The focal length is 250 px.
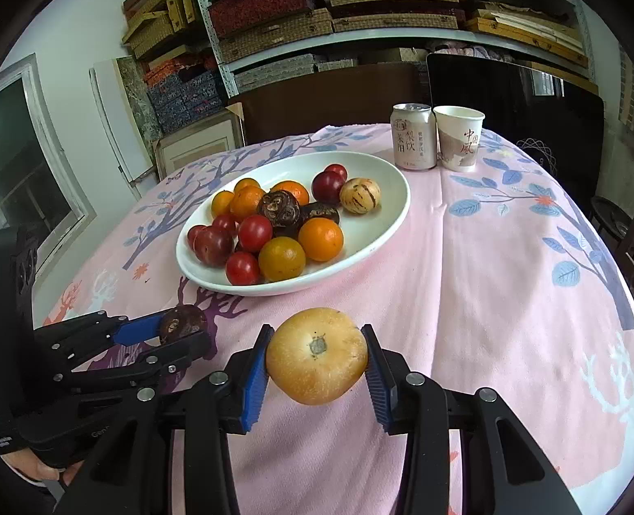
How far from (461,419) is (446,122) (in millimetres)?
322

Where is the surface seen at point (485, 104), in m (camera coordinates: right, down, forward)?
(0.654, -0.608, 0.683)

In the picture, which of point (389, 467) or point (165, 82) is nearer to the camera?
point (389, 467)

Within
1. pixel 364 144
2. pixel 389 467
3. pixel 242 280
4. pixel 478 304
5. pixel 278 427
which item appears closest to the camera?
pixel 389 467

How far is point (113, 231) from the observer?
44.0 cm

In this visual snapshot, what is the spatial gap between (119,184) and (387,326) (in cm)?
154.7

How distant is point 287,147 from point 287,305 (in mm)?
385

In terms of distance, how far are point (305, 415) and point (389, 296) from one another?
104 mm

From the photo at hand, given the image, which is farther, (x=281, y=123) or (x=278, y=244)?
(x=281, y=123)

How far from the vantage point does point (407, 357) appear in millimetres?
143

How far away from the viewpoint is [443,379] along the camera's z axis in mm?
124

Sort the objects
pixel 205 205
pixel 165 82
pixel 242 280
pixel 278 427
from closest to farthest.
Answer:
pixel 278 427 → pixel 242 280 → pixel 205 205 → pixel 165 82

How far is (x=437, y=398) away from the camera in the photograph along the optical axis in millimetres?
62

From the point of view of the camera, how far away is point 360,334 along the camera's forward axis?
10.3 centimetres

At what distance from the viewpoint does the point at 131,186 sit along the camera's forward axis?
1141 mm

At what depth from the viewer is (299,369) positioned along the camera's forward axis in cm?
9.0

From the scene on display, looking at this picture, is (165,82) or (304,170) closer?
(304,170)

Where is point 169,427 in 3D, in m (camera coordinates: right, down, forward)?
(-0.049, 0.055, 0.058)

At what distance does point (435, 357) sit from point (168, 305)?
24.8 cm

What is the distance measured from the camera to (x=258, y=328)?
18.6 centimetres

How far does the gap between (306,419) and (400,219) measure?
160 millimetres

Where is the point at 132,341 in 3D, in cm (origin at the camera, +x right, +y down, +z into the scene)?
(-13.6, 6.0, 14.1)

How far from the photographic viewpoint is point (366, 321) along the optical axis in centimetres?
17.2
